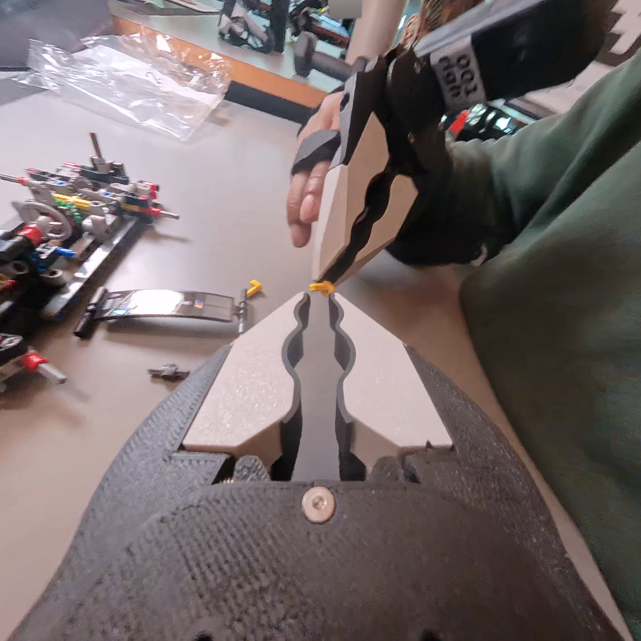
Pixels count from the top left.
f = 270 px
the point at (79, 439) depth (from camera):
5.4 in
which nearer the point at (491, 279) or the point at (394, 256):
the point at (491, 279)
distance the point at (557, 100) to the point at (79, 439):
31.6 in
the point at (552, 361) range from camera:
8.3 in
